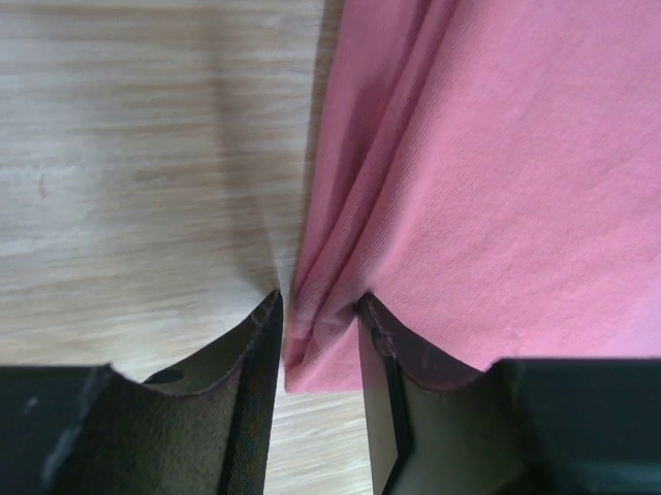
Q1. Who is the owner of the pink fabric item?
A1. The owner of the pink fabric item cannot be determined from the photo.

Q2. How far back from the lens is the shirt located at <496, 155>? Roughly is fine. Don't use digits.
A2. Fourteen centimetres.

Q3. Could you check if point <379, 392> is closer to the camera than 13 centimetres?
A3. Yes.

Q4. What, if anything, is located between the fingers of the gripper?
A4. An edge of the folded pink fabric is located between the fingers of the gripper.

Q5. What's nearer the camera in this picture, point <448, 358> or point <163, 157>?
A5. Point <448, 358>.

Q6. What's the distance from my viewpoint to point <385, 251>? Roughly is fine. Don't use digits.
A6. Fourteen centimetres.

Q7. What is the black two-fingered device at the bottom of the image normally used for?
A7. It is normally used for grasping and moving objects.

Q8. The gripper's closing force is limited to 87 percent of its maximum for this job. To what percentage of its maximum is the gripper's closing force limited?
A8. The gripper's closing force is limited to 87 percent of its maximum.

